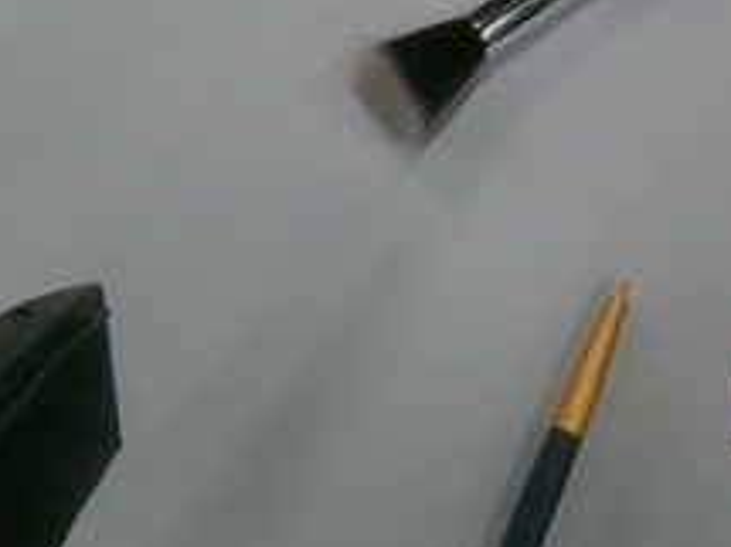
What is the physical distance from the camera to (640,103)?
19.9 cm

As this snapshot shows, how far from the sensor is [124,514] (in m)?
0.168

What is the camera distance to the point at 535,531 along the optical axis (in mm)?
165

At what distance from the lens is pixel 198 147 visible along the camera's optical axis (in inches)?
7.47

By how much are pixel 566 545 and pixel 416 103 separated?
0.110m

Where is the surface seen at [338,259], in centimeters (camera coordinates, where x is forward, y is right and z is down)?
(18.4, -0.7, -0.3)

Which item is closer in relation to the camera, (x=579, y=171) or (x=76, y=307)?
(x=76, y=307)

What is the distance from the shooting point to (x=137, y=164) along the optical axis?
18.8 cm

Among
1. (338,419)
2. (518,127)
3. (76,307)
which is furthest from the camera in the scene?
(518,127)

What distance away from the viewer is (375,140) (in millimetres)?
192

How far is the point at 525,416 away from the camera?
0.582ft

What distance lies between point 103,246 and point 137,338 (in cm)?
2.5

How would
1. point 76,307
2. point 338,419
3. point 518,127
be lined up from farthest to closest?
point 518,127 → point 338,419 → point 76,307

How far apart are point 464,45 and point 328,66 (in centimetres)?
3.7

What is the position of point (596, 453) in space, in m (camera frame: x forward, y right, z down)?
(0.176, 0.055, 0.043)

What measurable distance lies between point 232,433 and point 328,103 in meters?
0.088

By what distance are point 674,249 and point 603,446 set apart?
2.12 inches

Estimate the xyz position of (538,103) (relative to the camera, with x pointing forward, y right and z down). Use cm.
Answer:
(19.7, 4.6, -4.5)

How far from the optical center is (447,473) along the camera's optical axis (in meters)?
0.173

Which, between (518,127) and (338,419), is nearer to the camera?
(338,419)

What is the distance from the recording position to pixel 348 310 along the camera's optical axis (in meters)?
0.181

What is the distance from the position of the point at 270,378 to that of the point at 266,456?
0.72 inches

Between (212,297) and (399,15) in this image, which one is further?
(399,15)
